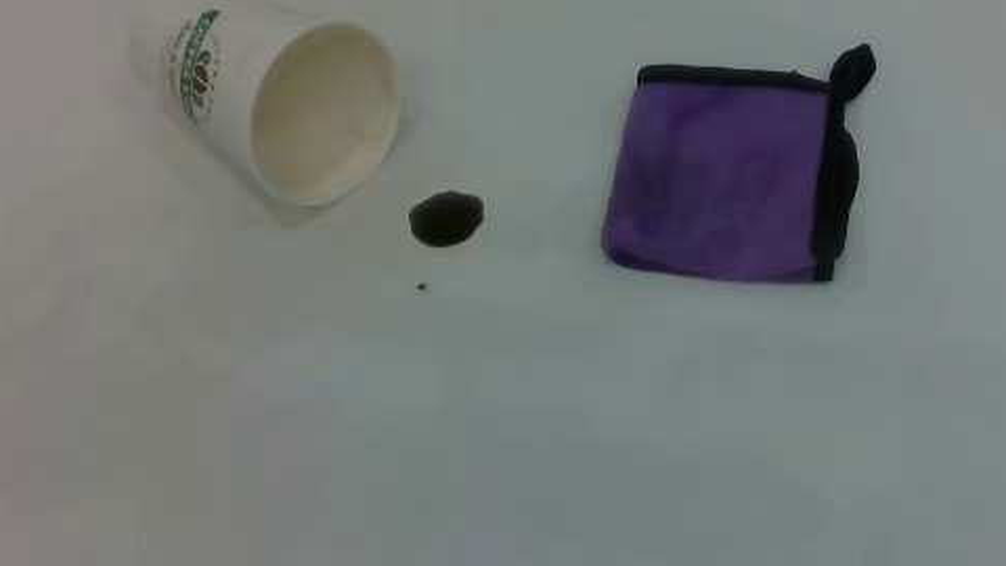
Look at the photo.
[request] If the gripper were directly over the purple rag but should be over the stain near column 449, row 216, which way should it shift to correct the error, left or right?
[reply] left
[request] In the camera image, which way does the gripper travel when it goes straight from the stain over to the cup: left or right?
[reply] left
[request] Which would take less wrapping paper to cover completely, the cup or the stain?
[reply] the stain
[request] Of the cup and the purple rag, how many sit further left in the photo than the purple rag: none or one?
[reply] one
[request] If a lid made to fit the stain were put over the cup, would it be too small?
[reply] yes
